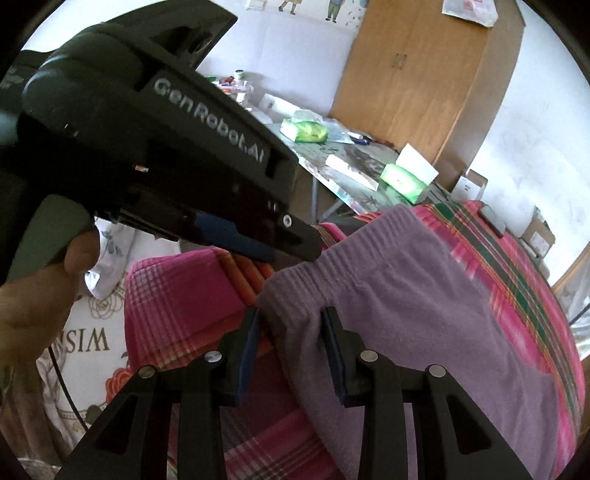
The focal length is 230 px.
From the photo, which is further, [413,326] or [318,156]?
[318,156]

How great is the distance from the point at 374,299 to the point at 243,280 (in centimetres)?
8.3

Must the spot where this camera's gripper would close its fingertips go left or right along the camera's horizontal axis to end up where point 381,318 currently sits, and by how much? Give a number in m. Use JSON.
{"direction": "right", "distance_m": 0.048}

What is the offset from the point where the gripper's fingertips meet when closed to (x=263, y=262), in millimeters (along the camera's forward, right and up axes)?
(25, -22, 31)

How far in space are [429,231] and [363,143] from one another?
2.575 ft

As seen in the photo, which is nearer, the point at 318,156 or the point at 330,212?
the point at 318,156

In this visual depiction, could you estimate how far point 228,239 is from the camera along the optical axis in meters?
0.13

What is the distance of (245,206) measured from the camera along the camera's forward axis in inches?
2.73

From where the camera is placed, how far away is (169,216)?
0.12m

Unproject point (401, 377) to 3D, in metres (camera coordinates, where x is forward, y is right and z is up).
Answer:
(0.067, 0.039, -0.045)

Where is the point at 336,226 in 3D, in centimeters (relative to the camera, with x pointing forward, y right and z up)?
(20.3, 3.8, 2.4)

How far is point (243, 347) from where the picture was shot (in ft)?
0.27

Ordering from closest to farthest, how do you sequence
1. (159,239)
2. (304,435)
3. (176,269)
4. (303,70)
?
(304,435) < (176,269) < (159,239) < (303,70)

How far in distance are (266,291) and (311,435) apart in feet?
0.27

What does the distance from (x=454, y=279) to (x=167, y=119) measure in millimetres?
198

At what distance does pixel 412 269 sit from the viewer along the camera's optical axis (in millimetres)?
142

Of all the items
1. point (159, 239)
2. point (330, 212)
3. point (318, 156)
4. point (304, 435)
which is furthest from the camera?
point (330, 212)

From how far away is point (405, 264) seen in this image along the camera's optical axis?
14.3 cm

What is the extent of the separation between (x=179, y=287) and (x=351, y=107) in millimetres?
1437

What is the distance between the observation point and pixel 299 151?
603 mm

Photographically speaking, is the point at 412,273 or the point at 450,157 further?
the point at 450,157

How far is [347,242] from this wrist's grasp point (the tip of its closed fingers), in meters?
0.06

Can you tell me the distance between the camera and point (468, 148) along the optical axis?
35.43 inches

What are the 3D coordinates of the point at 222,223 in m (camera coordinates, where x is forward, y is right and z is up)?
(0.125, -0.041, 0.017)

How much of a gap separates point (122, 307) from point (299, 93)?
139.1 cm

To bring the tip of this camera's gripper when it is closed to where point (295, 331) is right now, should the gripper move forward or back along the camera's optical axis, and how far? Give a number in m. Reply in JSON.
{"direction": "back", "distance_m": 0.023}

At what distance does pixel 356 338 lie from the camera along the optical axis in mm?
90
